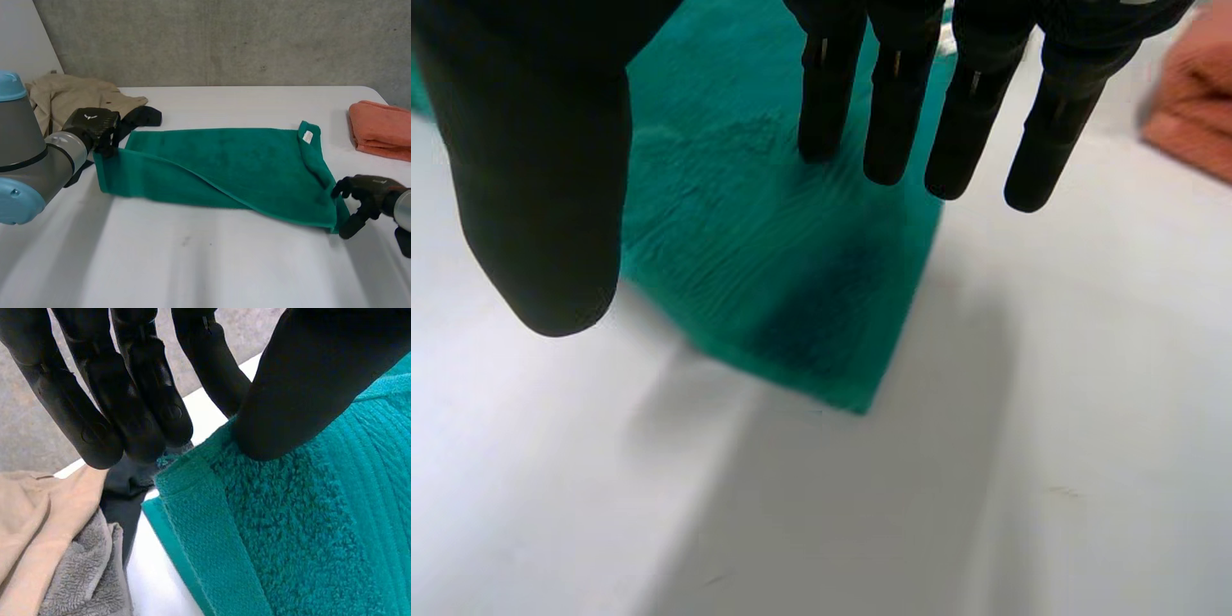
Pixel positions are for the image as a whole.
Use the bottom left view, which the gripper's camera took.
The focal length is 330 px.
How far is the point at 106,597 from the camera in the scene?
0.251 m

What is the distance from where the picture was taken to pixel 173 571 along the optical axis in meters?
0.282

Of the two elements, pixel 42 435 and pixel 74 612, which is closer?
pixel 74 612

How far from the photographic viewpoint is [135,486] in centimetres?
39.0

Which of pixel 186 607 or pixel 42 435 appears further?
pixel 42 435

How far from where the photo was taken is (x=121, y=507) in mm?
381

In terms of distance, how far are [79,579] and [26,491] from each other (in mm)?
214

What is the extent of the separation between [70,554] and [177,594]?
0.322 ft

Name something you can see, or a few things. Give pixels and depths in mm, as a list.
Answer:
- grey towel (80, 593): 247 mm

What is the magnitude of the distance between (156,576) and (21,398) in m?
0.446

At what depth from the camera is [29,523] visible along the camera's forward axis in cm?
31.8

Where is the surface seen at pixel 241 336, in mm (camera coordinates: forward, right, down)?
(698, 73, -260)

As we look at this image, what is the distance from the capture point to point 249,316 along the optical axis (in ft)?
2.265

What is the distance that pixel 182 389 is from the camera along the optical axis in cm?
67.2

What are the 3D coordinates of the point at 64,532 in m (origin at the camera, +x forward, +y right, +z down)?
(0.307, -0.134, 0.067)

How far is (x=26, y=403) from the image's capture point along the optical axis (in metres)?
0.566

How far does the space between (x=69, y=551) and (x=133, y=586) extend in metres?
0.063

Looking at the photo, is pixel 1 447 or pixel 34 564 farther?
pixel 1 447
